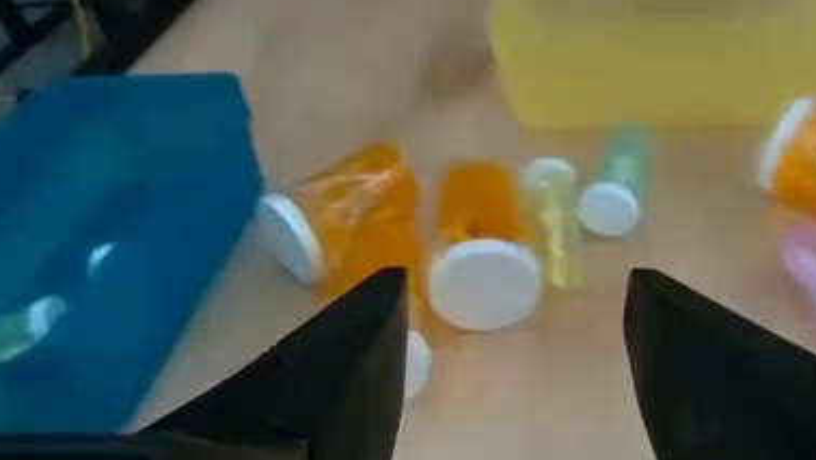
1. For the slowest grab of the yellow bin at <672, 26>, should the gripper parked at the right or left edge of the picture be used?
Left.
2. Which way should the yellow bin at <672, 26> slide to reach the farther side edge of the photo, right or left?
Left.
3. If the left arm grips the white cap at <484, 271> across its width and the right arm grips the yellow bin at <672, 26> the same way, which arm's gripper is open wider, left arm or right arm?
Right arm.
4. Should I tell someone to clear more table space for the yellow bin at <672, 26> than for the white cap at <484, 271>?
Yes.
